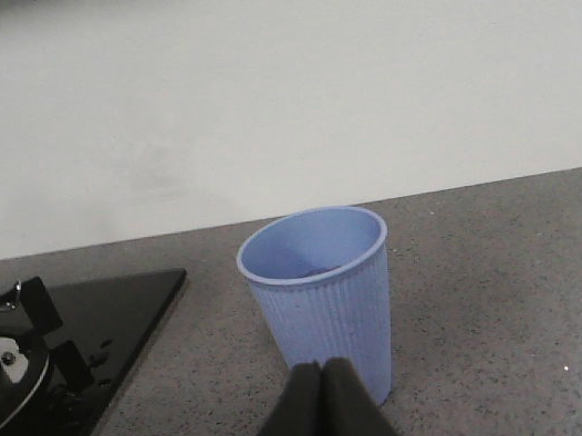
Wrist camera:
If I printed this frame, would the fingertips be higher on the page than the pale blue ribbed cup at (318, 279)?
No.
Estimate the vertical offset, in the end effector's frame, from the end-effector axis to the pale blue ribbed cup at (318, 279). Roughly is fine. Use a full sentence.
The up/down move of the end effector in its own frame that lines it up with the pale blue ribbed cup at (318, 279) is 0.03 m down.
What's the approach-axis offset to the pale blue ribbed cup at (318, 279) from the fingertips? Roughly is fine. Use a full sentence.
The approach depth from the fingertips to the pale blue ribbed cup at (318, 279) is about 0.14 m.
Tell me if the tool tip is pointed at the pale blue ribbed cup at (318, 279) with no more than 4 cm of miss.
Yes
